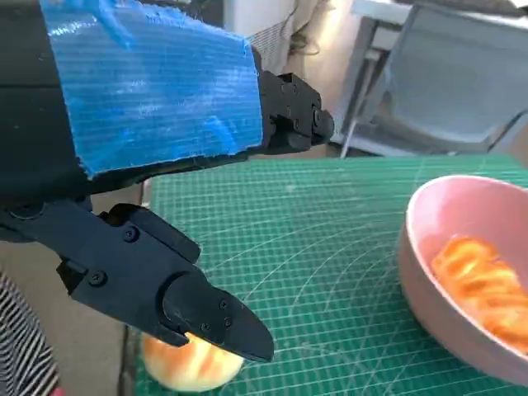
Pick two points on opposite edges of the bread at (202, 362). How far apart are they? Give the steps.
Actual span ≈ 7.0 cm
Edges: (144, 362), (242, 362)
Span in the image = 242 - 144 = 98 px
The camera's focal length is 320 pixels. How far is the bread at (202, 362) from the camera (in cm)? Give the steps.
Depth = focal length · actual span / span in the image = 320 · 7.0 / 98 = 22.9 cm
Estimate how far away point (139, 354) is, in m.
0.261
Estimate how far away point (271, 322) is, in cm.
29.5
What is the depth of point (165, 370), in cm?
22.2
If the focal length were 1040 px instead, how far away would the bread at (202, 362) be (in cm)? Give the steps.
Depth = focal length · actual span / span in the image = 1040 · 7.0 / 98 = 74.3 cm
